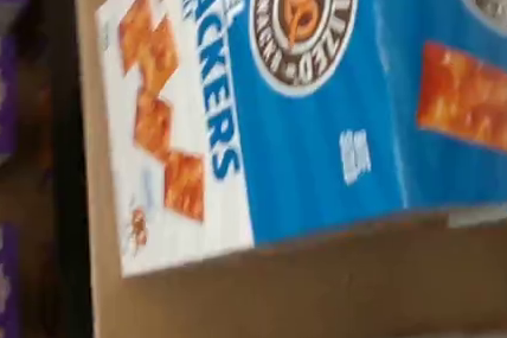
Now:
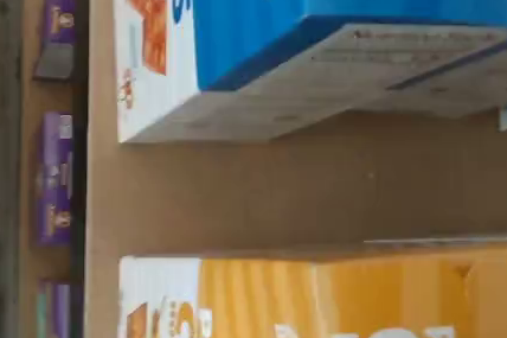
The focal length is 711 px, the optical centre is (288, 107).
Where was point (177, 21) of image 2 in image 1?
[219, 179]
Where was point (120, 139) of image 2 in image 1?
[123, 274]
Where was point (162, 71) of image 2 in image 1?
[197, 219]
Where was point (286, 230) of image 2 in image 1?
out of view
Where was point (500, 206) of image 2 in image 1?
[455, 299]
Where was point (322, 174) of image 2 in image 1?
[305, 287]
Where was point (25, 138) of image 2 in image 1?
out of view
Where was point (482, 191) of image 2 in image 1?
[440, 287]
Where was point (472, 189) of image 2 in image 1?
[431, 286]
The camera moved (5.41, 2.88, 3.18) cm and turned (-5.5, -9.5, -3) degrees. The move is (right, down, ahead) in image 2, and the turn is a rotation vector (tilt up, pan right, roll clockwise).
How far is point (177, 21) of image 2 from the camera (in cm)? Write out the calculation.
In image 1: (219, 179)
Lens distortion: small
With the camera's turn undone = (219, 179) rotated by (5.5, 9.5, 3) degrees = (335, 110)
Disparity in x = 335 - 177 = 158 px
Pixels from centre = 335 - 288 = 47 px
Depth = (focal length * move right - pixels from centre * move ahead) / disparity = (711 * 5.41 - 47 * 3.18) / 158 = (3846.51 - 149.46) / 158 = 3697.05 / 158 = 23.4 cm
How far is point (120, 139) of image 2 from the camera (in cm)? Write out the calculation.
In image 1: (123, 274)
Lens distortion: small
With the camera's turn undone = (123, 274) rotated by (5.5, 9.5, 3) degrees = (239, 195)
Disparity in x = 239 - 120 = 119 px
Pixels from centre = 239 - 288 = -49 px
Depth = (focal length * move right - pixels from centre * move ahead) / disparity = (711 * 5.41 - (-49) * 3.18) / 119 = (3846.51 - (-155.82)) / 119 = 4002.33 / 119 = 33.6 cm
